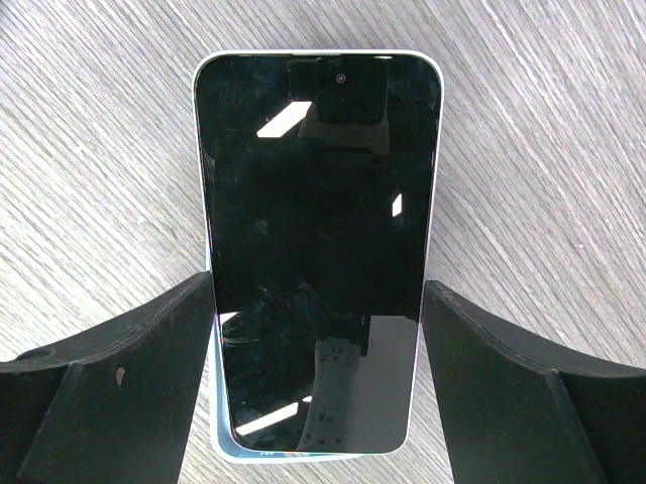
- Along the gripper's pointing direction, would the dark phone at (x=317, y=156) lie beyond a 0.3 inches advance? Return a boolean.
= True
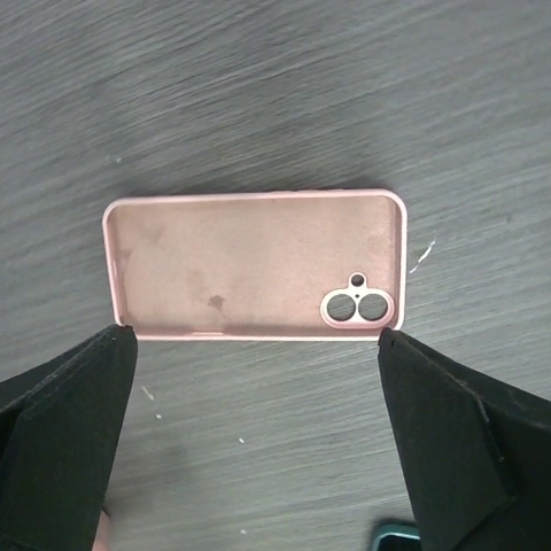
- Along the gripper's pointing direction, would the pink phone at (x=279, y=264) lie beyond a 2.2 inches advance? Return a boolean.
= True
